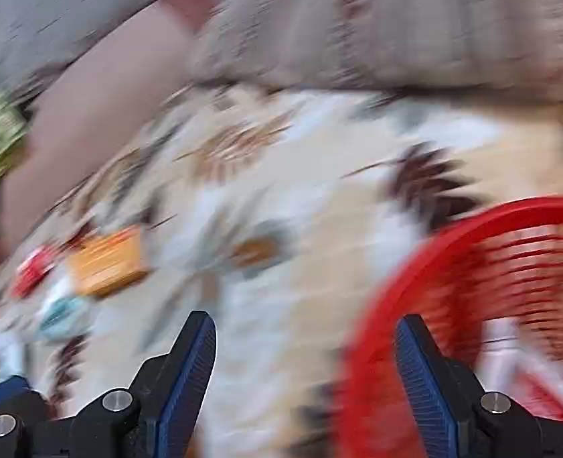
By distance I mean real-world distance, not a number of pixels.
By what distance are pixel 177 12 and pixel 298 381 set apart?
84.4 centimetres

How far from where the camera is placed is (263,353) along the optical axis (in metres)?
0.270

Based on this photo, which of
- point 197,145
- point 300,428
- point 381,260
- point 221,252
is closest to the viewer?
point 300,428

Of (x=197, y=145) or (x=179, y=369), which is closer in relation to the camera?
(x=179, y=369)

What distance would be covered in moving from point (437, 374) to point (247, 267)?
0.250 m

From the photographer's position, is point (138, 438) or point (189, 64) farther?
point (189, 64)

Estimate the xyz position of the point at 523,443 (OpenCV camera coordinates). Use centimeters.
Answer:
(4.5, 4.1, 6.0)

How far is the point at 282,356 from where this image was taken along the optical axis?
0.262m

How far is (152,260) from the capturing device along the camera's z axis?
0.421m

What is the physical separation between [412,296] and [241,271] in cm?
14.5

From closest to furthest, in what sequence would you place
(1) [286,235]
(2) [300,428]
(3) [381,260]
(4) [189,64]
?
1. (2) [300,428]
2. (3) [381,260]
3. (1) [286,235]
4. (4) [189,64]

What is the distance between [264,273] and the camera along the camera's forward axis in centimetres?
31.3

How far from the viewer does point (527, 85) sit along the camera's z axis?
0.854ft

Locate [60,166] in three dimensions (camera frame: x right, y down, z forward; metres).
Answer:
(-0.466, -0.126, 0.769)

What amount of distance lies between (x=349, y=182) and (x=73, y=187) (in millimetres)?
683

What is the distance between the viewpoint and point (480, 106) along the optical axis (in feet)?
1.022

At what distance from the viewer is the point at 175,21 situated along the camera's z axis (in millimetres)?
804

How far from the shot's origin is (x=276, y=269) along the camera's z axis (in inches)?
12.23

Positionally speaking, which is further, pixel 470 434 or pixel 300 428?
pixel 300 428

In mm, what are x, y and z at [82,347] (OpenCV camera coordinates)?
(-205, 122, 374)

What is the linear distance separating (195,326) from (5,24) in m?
0.978

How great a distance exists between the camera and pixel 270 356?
0.874 feet

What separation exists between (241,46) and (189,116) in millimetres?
146
